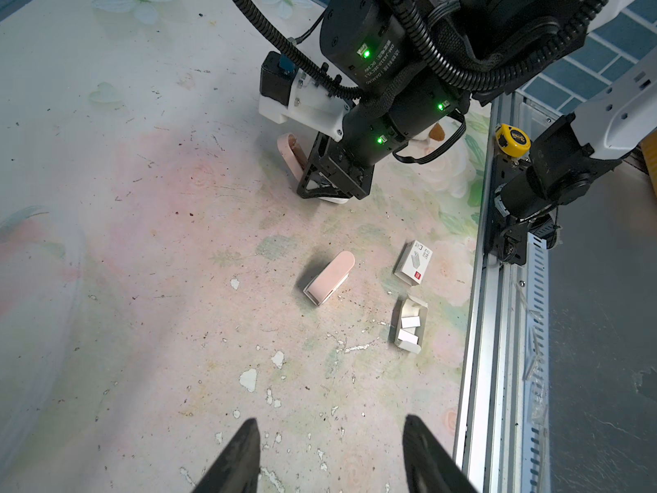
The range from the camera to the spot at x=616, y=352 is 16.6 inches.
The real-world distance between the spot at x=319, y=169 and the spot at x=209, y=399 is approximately 9.7 inches.
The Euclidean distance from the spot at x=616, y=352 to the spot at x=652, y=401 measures 3.1 inches.
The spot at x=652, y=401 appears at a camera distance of 15.8 inches.
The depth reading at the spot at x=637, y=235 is 21.5 inches.
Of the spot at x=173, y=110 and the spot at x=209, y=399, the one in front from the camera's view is the spot at x=209, y=399.
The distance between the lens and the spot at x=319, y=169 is 12.1 inches.
